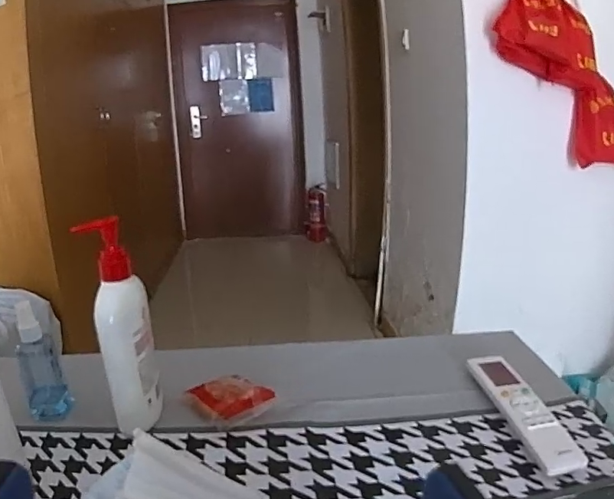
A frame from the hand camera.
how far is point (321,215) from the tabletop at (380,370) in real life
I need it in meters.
3.312 m

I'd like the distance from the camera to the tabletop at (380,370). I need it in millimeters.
508 mm

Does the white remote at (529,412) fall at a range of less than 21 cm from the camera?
no

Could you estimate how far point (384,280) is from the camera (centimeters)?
224.1 cm

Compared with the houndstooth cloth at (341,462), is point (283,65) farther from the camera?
yes

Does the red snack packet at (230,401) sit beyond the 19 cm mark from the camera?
yes

